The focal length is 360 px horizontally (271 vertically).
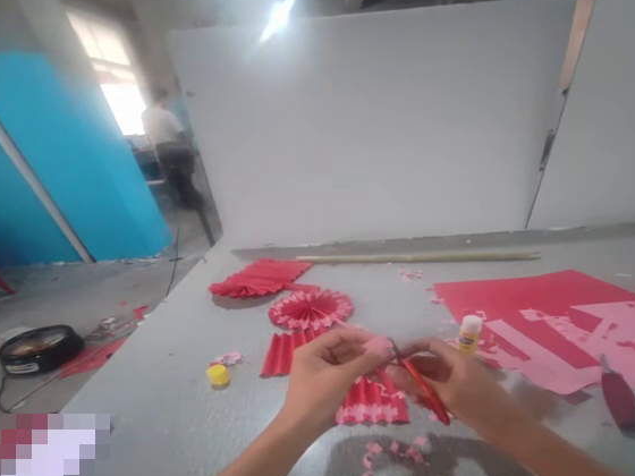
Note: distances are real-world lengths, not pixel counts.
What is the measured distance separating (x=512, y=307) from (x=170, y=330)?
24.18 inches

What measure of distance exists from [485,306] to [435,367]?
33.4cm

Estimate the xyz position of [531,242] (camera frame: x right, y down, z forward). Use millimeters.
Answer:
(545, 19, 921)

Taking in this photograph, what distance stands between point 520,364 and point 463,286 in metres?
0.27

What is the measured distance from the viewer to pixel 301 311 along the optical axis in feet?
2.05

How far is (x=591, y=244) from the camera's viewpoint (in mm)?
878

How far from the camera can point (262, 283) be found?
2.514 ft

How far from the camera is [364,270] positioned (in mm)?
809

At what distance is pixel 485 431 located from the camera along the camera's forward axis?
0.25m

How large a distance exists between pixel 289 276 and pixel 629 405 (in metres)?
0.63

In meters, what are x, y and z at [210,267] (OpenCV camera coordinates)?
(-0.272, 0.102, 0.929)

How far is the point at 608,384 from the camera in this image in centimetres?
39.0

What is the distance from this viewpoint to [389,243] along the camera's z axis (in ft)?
3.25

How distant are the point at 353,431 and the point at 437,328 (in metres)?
0.27

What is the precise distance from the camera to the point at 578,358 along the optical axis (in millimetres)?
447

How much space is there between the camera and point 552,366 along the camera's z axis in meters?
0.44

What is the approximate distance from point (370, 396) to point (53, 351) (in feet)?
7.24

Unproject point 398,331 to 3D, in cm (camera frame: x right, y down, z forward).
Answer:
(13.1, 19.9, 55.2)
